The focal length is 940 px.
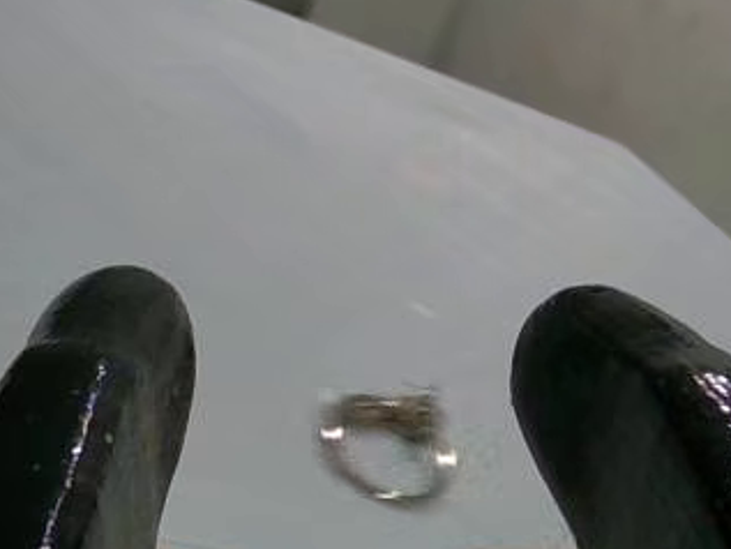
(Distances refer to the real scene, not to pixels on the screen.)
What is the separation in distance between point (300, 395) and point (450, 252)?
210mm

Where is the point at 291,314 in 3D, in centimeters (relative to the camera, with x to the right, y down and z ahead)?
(-2.7, 1.5, 34.6)

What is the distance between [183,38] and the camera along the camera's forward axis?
2.260 feet

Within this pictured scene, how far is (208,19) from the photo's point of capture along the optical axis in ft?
2.520

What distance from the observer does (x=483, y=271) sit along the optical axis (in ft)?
1.621

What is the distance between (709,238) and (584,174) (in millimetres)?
118

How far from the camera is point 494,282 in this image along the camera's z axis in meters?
0.483

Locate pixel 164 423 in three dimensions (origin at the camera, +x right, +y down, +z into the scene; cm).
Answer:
(-1.9, 1.4, 8.9)

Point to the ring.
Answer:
(388, 444)

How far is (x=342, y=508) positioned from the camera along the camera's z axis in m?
0.261

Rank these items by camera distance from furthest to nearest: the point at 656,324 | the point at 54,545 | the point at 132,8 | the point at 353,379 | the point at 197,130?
the point at 132,8 > the point at 197,130 > the point at 353,379 > the point at 656,324 > the point at 54,545

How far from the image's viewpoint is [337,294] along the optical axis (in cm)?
38.4

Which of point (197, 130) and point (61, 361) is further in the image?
point (197, 130)

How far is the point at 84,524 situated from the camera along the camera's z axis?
0.198 feet

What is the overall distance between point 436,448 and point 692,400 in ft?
0.787

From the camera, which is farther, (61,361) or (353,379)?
(353,379)

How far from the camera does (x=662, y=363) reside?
0.265 feet
